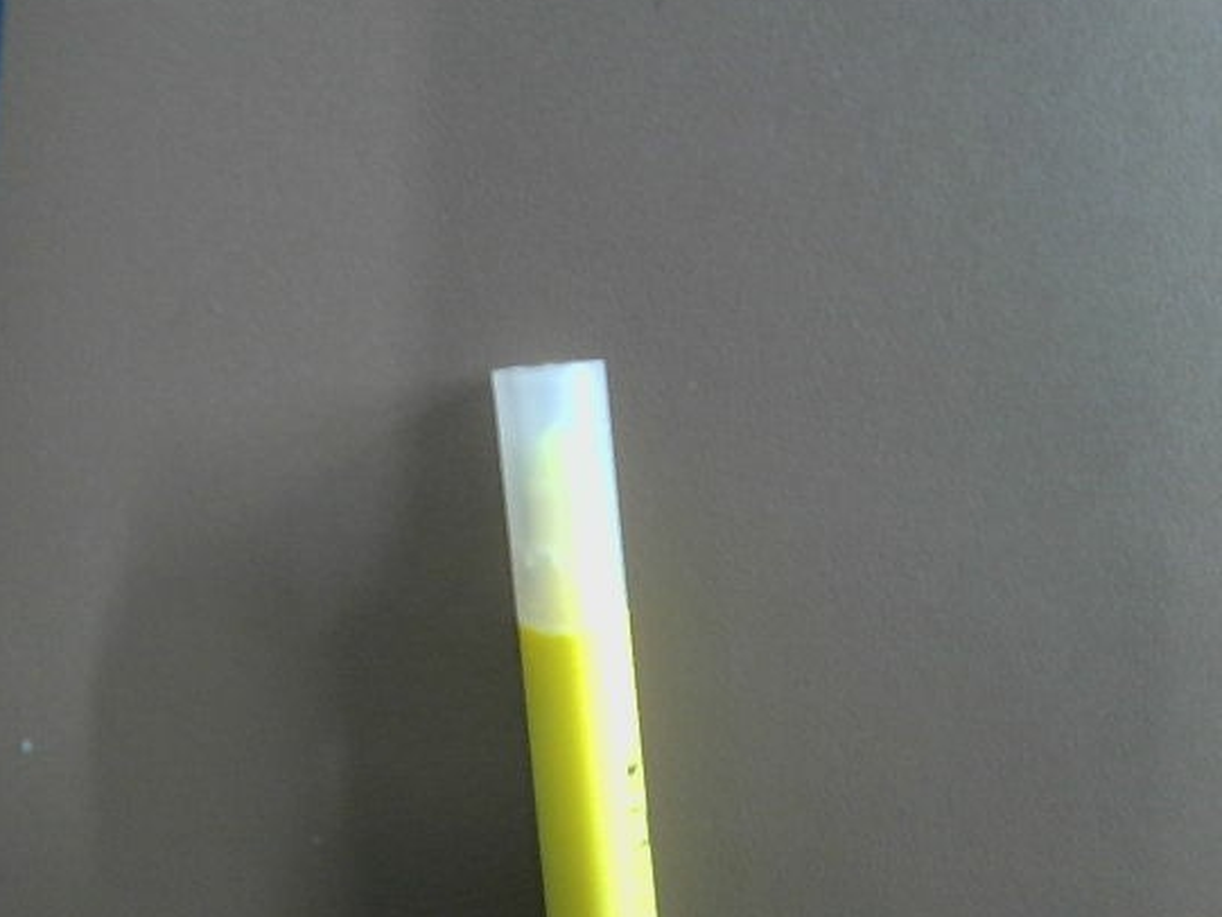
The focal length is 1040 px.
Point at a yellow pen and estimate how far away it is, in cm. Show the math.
Location: (552, 407)
Endpoints: (524, 668), (630, 658)
Apparent size = √((630 − 524)² + (668 − 658)²) = 106 px
Actual size ≈ 1.5 cm
Distance from the camera = focal length × actual size ÷ apparent size = 1040 × 1.5 ÷ 106 = 14.7 cm
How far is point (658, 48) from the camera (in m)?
0.148
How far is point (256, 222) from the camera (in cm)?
15.0
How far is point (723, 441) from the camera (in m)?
0.152
